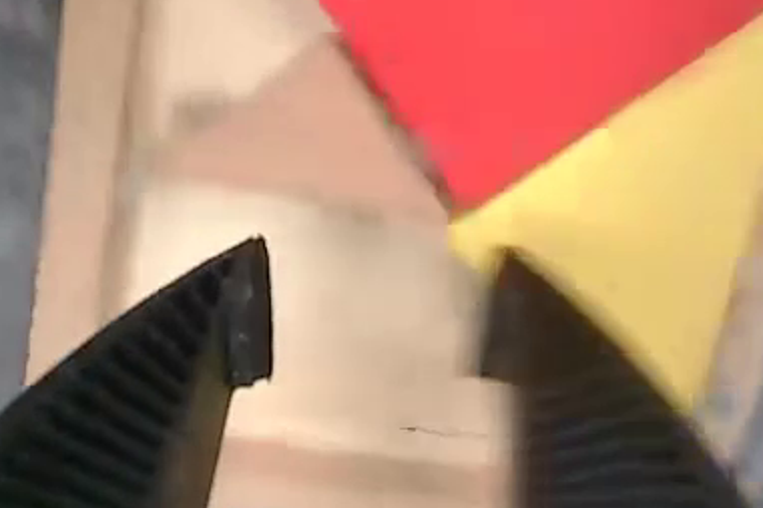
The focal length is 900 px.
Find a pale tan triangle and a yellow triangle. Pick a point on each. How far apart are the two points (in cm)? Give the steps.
Pale tan triangle: pixel (308, 137), depth ≈ 13.4 cm
Yellow triangle: pixel (643, 213), depth ≈ 14.4 cm
Gap across the image ≈ 5.4 cm
Depth gap = 14.4 − 13.4 = 1.0 cm
Straight-line distance = √(gap across the image² + depth gap²) = √(5.4² + 1.0²) = 5.5 cm
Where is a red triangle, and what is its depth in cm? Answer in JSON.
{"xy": [509, 9], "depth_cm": 13.1}
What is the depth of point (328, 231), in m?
0.148
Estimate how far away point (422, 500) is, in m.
0.159
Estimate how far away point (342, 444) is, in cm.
15.7
